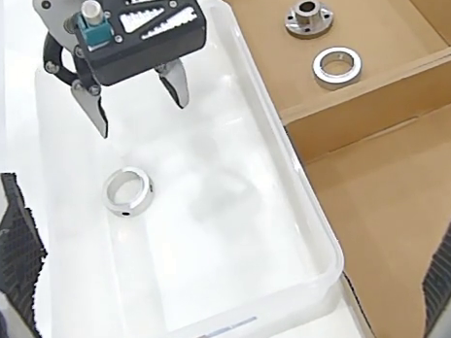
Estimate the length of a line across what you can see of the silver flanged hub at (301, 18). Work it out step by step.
Actual size ≈ 5.4 cm
Edges: (285, 18), (332, 18)
Apparent size = 332 - 285 = 47 px
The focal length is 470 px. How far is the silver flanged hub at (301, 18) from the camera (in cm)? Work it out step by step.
Distance = focal length × actual size / apparent size = 470 × 5.4 / 47 = 54.0 cm
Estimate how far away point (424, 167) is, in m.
0.42
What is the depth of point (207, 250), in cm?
41.9
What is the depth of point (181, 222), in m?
0.44
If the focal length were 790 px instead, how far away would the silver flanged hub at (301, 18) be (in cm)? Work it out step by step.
Distance = focal length × actual size / apparent size = 790 × 5.4 / 47 = 90.8 cm
